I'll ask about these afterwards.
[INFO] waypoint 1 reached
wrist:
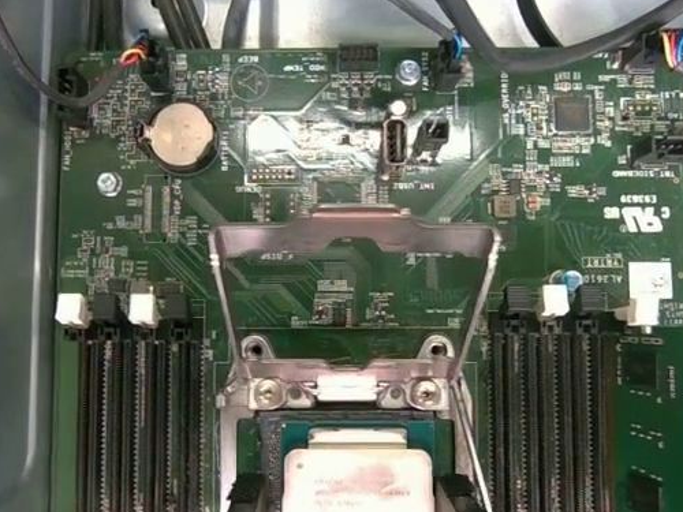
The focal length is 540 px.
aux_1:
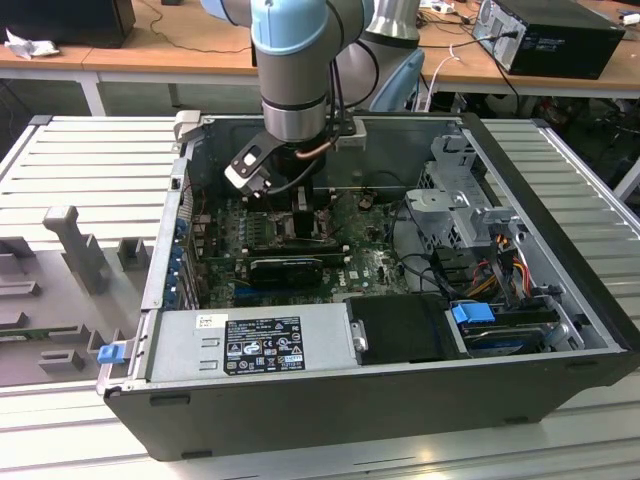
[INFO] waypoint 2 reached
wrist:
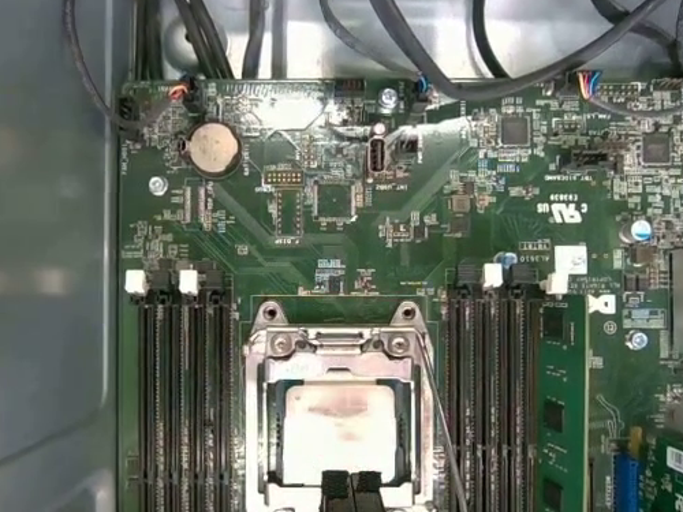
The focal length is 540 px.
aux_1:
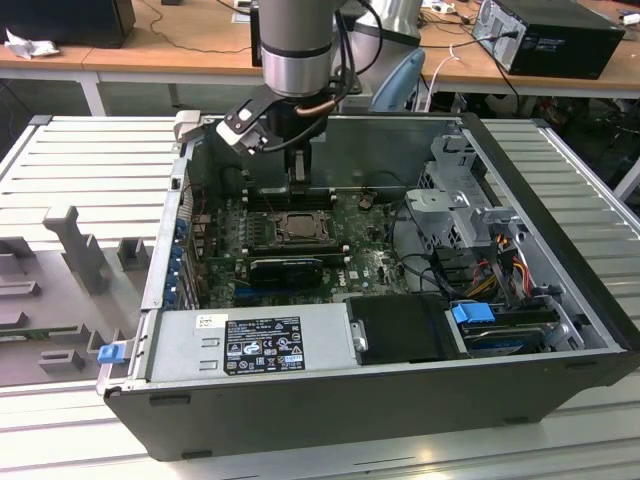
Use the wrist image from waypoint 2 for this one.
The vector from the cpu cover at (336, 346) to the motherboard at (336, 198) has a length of 5.9 cm.
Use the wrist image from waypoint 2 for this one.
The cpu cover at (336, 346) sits 21.2 cm from the camera.
